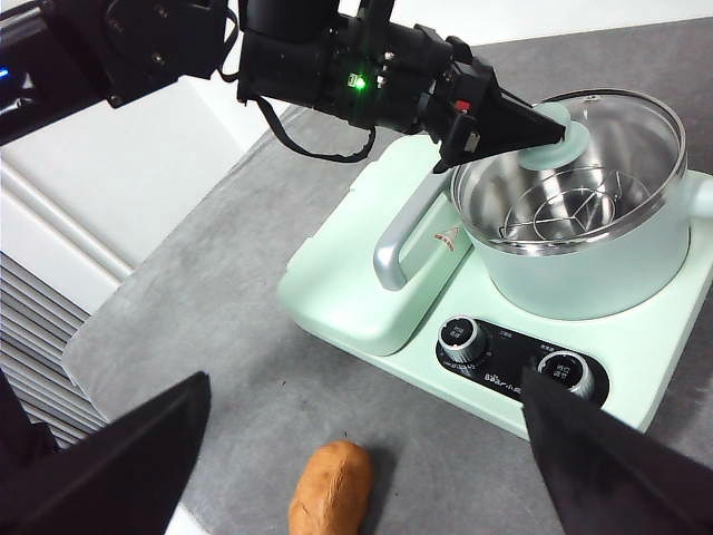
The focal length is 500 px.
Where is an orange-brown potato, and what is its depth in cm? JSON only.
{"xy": [331, 486], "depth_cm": 39.5}
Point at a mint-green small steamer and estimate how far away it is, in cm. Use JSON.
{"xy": [591, 262], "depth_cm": 32.5}
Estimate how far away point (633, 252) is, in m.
0.323
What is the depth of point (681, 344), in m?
0.340
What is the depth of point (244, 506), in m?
0.476
